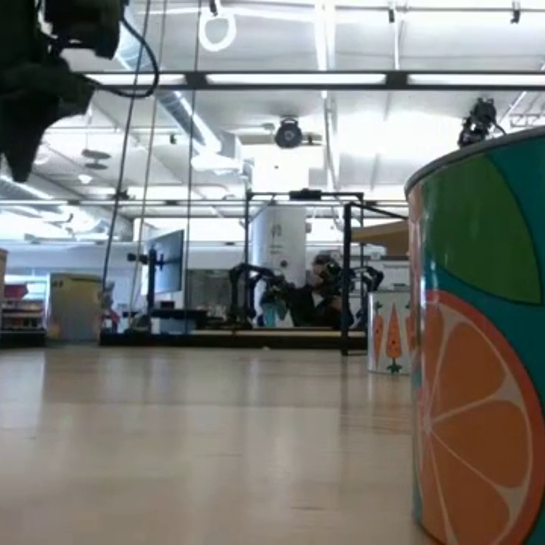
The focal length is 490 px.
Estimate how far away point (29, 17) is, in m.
0.479
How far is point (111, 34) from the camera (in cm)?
52.2
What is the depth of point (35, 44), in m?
0.487
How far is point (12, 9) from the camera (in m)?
0.465
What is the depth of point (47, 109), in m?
0.460
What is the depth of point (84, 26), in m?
0.507
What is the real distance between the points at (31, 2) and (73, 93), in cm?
11.7
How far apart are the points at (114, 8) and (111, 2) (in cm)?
0.6
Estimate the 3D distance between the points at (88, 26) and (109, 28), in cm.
2.0
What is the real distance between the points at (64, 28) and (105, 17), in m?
0.041
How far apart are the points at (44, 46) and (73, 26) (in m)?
0.035
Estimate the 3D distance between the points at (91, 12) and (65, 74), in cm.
10.4
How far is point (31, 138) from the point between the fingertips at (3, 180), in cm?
5.9
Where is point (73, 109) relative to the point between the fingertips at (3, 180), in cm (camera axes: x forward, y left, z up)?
5.2, -4.1, 8.8
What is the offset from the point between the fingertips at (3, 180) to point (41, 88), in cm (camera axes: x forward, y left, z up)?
-6.3, -7.6, 6.8
